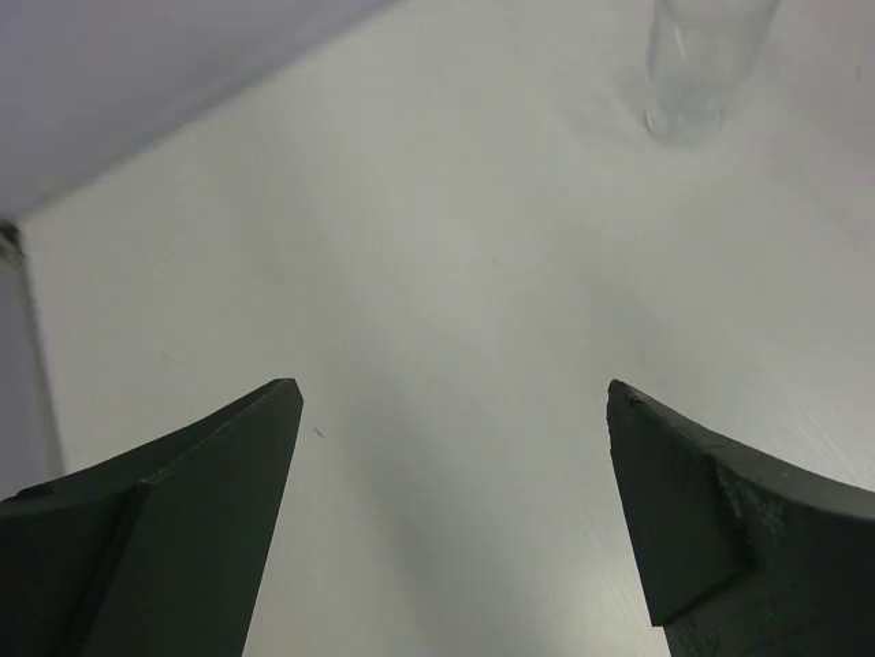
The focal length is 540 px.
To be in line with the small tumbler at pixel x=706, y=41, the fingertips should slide fifteen centimetres to the right.
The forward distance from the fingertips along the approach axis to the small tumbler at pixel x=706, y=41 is twenty-four centimetres.
